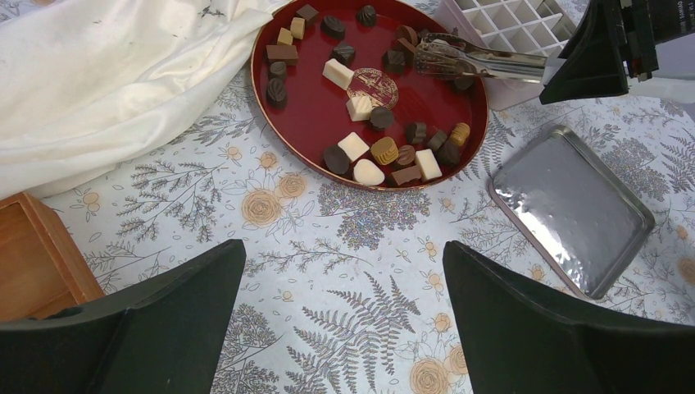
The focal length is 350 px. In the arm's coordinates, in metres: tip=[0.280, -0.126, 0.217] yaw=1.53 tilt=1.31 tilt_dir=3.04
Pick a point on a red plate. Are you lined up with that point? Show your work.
Red plate: at (312, 123)
Spot straight below the gripper: (299, 310)
Gap right in the picture ≈ 0.002 m
Gap up in the picture ≈ 0.208 m
Picture right, in the arm's axes = (cos(yaw), sin(yaw)) = (cos(1.53), sin(1.53)) = (0.041, 0.999)
Picture up, in the arm's axes = (-sin(yaw), cos(yaw)) = (-0.999, 0.041)
Move = gap right × picture right + gap up × picture up = 0.002 × (0.041, 0.999) + 0.208 × (-0.999, 0.041) = (-0.208, 0.011) m
Target = tip + move = (0.280, -0.126) + (-0.208, 0.011) = (0.072, -0.115) m
Distance to move = √((-0.208)² + 0.011²) = 0.208 m
Lined up (within 0.02 m)? 0.208 ≥ 0.02, so no
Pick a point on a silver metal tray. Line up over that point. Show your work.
Silver metal tray: at (585, 222)
Spot straight below the gripper: (299, 310)
Gap right in the picture ≈ 0.359 m
Gap up in the picture ≈ 0.120 m
Picture right, in the arm's axes = (cos(yaw), sin(yaw)) = (cos(1.53), sin(1.53)) = (0.041, 0.999)
Picture up, in the arm's axes = (-sin(yaw), cos(yaw)) = (-0.999, 0.041)
Move = gap right × picture right + gap up × picture up = 0.359 × (0.041, 0.999) + 0.120 × (-0.999, 0.041) = (-0.105, 0.364) m
Target = tip + move = (0.280, -0.126) + (-0.105, 0.364) = (0.175, 0.238) m
Distance to move = √((-0.105)² + 0.364²) = 0.379 m
Lined up to begin with (within 0.02 m)? 0.379 ≥ 0.02, so no
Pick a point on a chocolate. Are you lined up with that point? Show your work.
Chocolate: at (331, 25)
Spot straight below the gripper: (299, 310)
Gap right in the picture ≈ 0.016 m
Gap up in the picture ≈ 0.356 m
Picture right, in the arm's axes = (cos(yaw), sin(yaw)) = (cos(1.53), sin(1.53)) = (0.041, 0.999)
Picture up, in the arm's axes = (-sin(yaw), cos(yaw)) = (-0.999, 0.041)
Move = gap right × picture right + gap up × picture up = 0.016 × (0.041, 0.999) + 0.356 × (-0.999, 0.041) = (-0.355, 0.031) m
Target = tip + move = (0.280, -0.126) + (-0.355, 0.031) = (-0.075, -0.095) m
Distance to move = √((-0.355)² + 0.031²) = 0.356 m
Lined up (within 0.02 m)? 0.356 ≥ 0.02, so no
